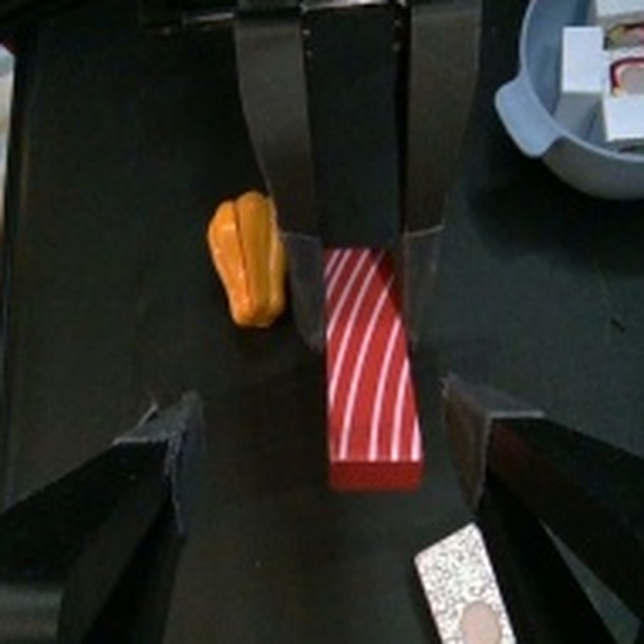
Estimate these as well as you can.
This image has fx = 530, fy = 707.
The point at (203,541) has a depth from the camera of 35cm.
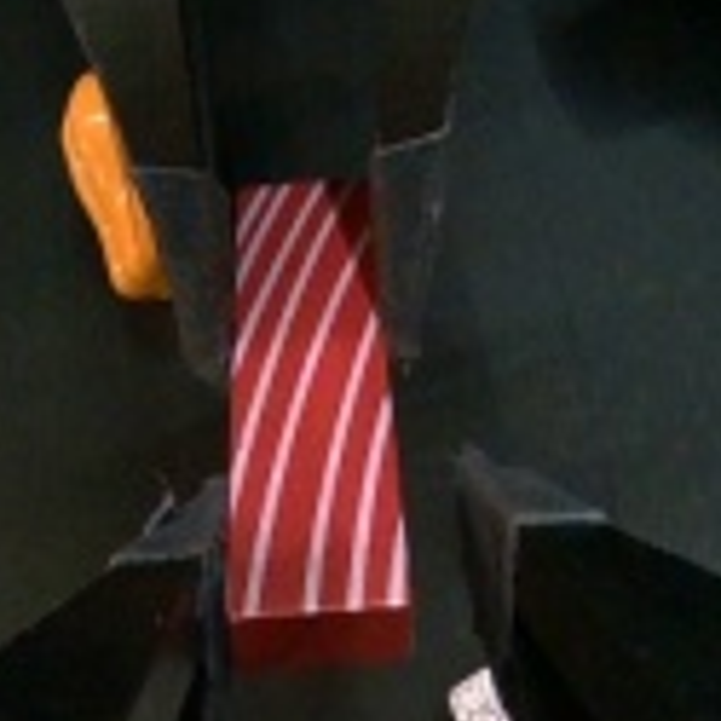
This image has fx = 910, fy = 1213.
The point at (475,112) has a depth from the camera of 37cm.
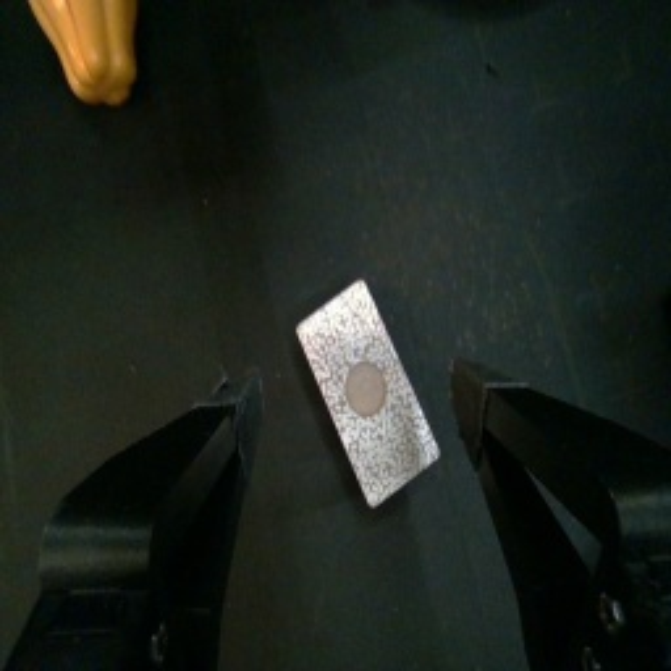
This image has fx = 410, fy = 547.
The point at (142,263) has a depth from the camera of 24cm.
